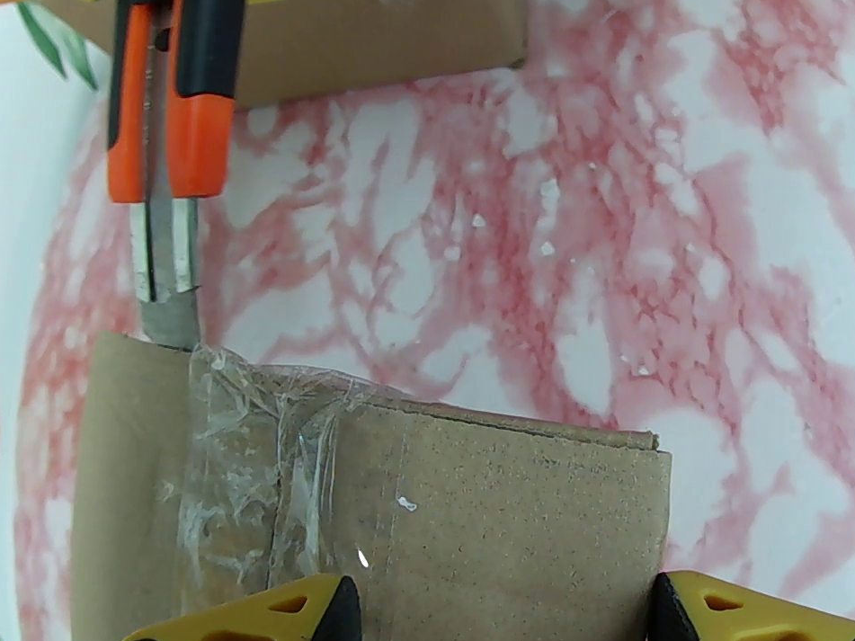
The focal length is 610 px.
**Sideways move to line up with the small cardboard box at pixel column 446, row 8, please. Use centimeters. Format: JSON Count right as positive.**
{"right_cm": -1.1}

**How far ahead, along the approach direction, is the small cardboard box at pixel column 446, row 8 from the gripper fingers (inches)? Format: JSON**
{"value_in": 9.2}

